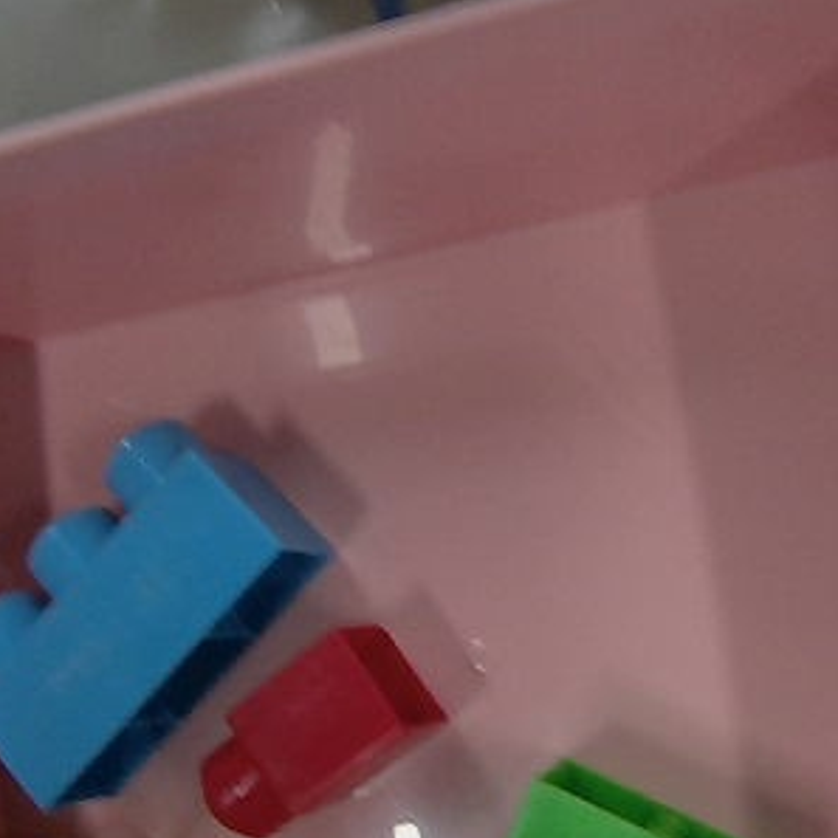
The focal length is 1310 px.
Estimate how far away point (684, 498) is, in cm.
32.3
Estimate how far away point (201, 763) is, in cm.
34.8
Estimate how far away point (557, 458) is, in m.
0.331
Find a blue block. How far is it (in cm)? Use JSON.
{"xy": [167, 588], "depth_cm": 32.3}
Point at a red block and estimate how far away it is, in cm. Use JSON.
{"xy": [331, 718], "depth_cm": 32.2}
